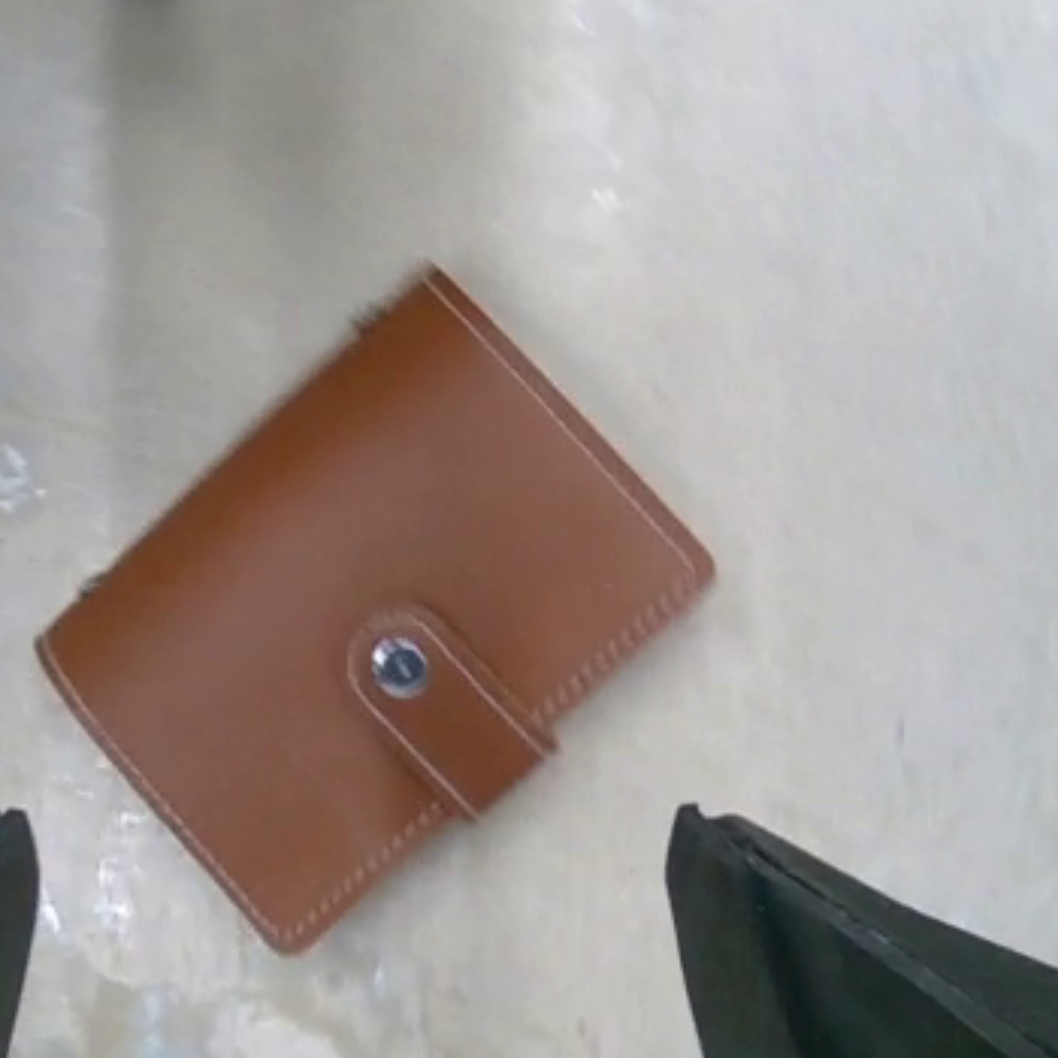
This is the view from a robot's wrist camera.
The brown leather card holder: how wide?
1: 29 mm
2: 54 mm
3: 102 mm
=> 3
